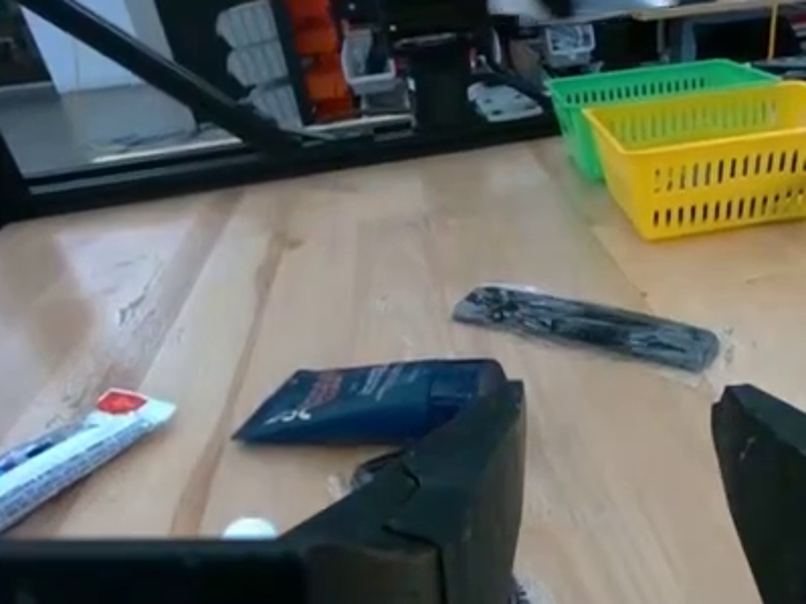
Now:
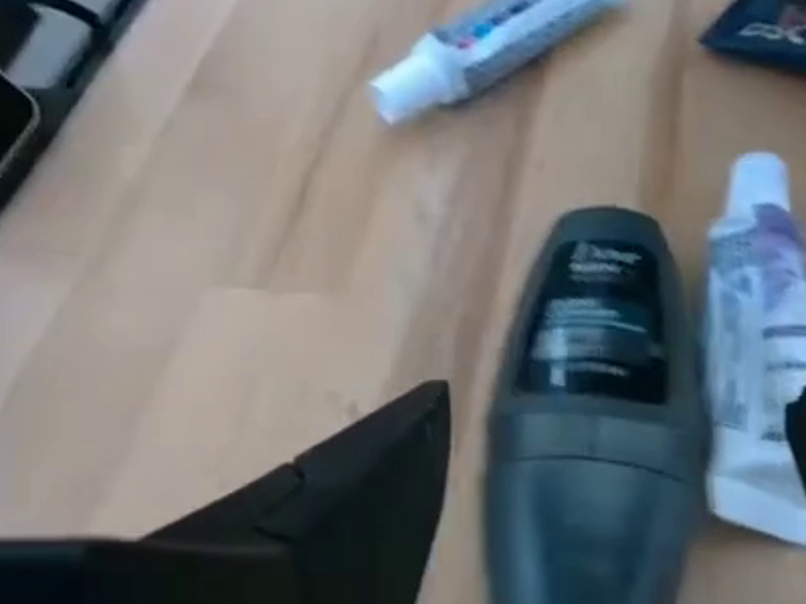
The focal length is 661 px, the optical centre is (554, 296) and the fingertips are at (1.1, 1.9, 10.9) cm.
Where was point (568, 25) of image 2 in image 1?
[101, 451]
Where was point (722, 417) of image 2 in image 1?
out of view
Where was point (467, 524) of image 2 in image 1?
out of view
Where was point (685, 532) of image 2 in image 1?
out of view
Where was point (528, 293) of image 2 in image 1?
out of view
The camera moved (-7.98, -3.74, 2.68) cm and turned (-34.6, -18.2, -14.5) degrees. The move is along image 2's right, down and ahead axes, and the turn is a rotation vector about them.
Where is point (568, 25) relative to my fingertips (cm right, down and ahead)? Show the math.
In image 1: (101, 451)
Lens distortion: small
Without the rotation = (101, 451) rotated by (34.6, 18.2, 14.5) degrees = (367, -45)
Parallax in x = 367 − 568 = -201 px
Pixels from centre = 367 − 554 = -187 px
Depth = (focal length × move right − pixels from centre × move ahead) / parallax = (661 × (-7.98) − (-187) × 2.68) / (-201) = (-5274.78 − (-501.16)) / (-201) = -4773.62 / (-201) = 23.7 cm
Right of the camera = (x − centre x) × depth / focal length = (568 − 554) × 23.7 / 661 = 0.5 cm
Down from the camera = (y − centre y) × depth / focal length = (25 − 296) × 23.7 / 661 = -9.7 cm
From the fingertips = (right, down, depth) − fingertips = (0.5, -9.7, 23.7) − (1.1, 1.9, 10.9) = (-0.6, -11.6, 12.8) cm
Is that point where the fingertips would close? no
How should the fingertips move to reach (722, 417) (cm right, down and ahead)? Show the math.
In image 1: out of view, so can't triangulate
Estimated depth ≈ 14.1 cm
Right of the camera = (x − centre x) × depth / focal length = (722 − 554) × 14.1 / 661 = 3.6 cm
Down from the camera = (y − centre y) × depth / focal length = (417 − 296) × 14.1 / 661 = 2.6 cm
From the fingertips = (right, down, depth) − fingertips = (3.6, 2.6, 14.1) − (1.1, 1.9, 10.9) = (2.5, 0.7, 3.2) cm
Is that point where the fingertips would close? no
